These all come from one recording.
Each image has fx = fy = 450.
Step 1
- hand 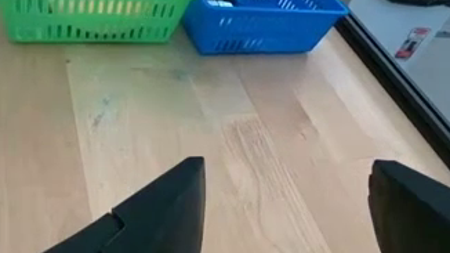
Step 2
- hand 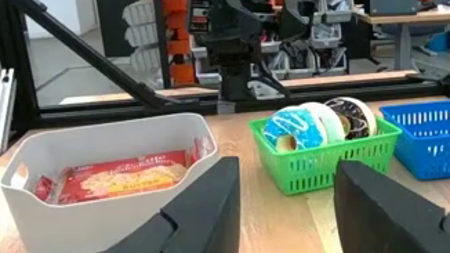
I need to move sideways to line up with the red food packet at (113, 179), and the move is 14 centimetres left.
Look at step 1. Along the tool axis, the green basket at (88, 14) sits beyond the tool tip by 25 centimetres.
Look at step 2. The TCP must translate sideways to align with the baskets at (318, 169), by 7 centimetres right.
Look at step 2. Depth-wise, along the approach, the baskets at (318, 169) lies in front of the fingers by 33 centimetres.
